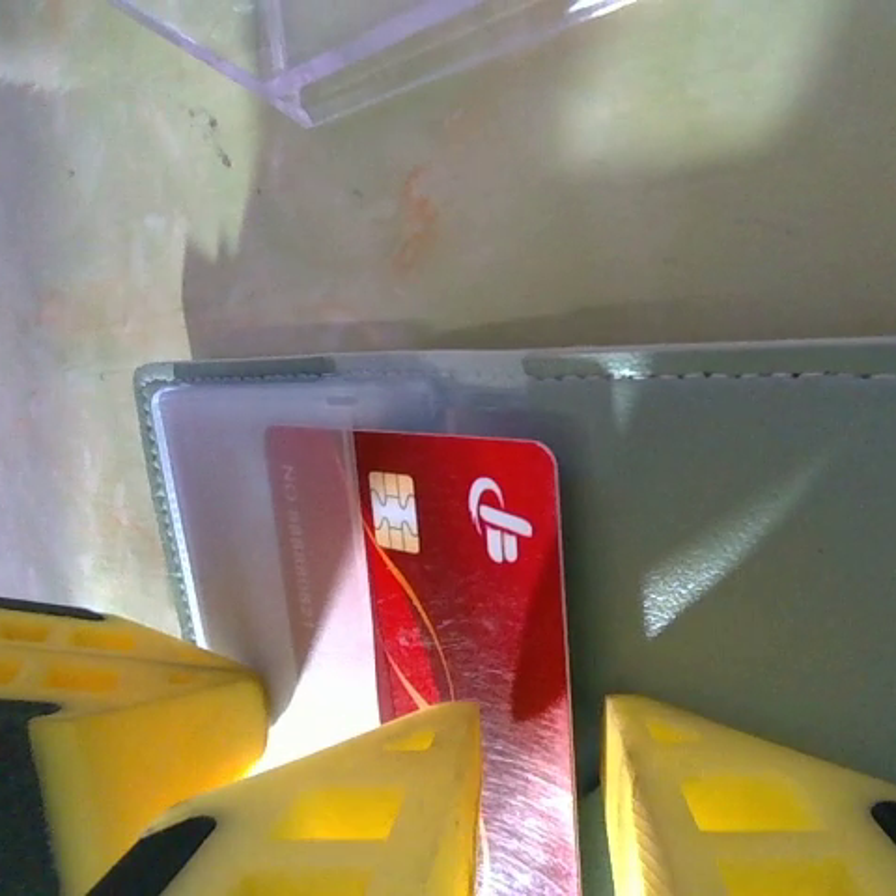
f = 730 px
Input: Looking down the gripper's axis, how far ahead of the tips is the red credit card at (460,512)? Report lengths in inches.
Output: 0.4 inches from the fingertips.
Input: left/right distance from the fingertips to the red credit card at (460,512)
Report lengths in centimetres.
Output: Something like 1.0 centimetres to the left.
